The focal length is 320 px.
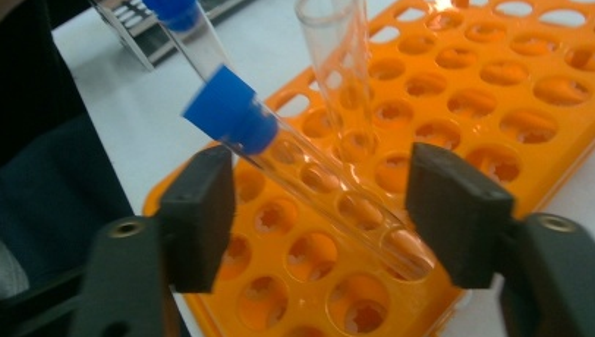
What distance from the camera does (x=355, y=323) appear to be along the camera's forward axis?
103mm

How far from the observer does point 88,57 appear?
40.2 centimetres

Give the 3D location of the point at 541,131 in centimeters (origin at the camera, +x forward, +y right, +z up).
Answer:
(11.7, 9.0, 1.4)

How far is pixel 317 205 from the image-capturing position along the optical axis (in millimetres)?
116

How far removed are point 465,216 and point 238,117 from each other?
57mm

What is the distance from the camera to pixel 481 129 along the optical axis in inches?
4.80

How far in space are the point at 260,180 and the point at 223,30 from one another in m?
0.262

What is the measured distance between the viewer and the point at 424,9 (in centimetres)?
18.0

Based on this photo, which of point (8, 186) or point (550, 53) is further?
point (8, 186)

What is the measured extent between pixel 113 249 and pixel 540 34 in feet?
0.605

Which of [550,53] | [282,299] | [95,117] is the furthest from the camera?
[95,117]

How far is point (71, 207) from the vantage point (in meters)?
0.309

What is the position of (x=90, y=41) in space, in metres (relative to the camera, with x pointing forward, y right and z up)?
(0.432, -0.282, 0.172)

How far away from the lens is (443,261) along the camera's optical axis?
77 mm

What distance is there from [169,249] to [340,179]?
0.221 ft

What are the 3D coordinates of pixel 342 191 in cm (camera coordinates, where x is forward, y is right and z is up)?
(11.8, 1.7, -0.8)

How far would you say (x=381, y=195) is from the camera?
4.69 inches

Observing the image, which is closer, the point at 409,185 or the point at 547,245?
the point at 547,245

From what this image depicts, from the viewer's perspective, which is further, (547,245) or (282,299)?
(282,299)

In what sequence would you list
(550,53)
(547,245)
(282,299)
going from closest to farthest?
(547,245) < (282,299) < (550,53)

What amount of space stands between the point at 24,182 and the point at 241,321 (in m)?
0.347

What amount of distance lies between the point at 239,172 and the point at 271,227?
3.0cm

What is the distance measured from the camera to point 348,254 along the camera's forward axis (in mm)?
111
